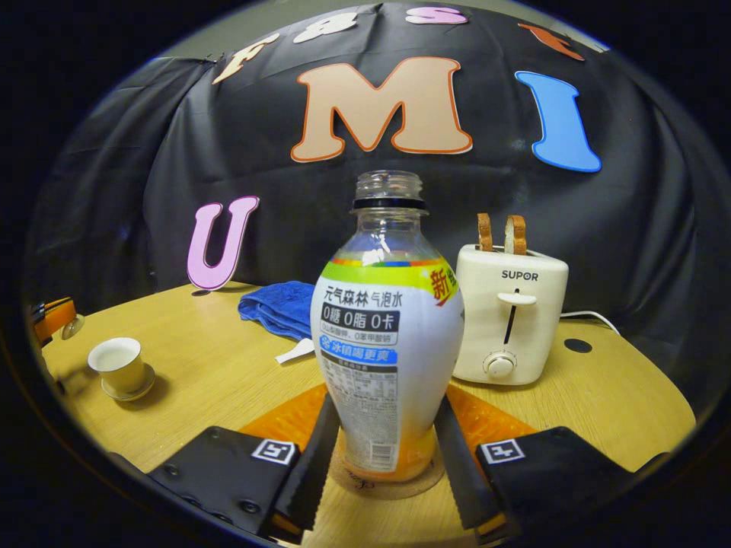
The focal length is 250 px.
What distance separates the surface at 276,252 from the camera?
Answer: Around 674mm.
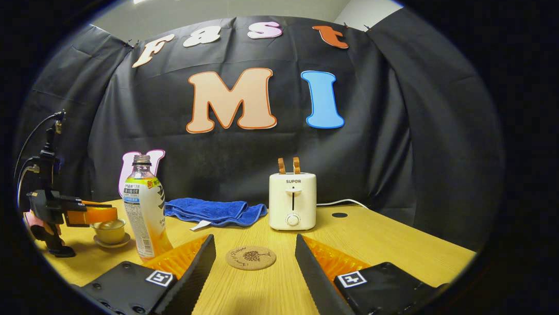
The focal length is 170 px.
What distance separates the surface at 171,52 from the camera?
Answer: Around 676mm.
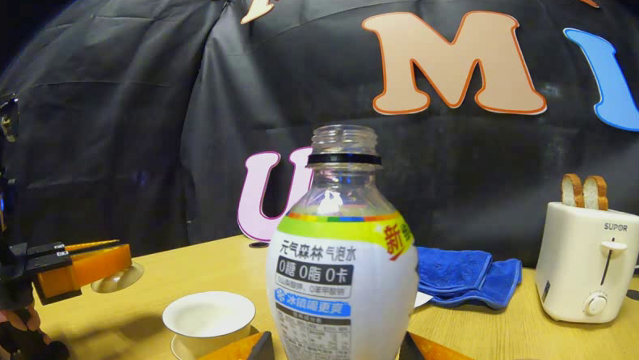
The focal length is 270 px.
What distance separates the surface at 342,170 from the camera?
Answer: Around 104mm.
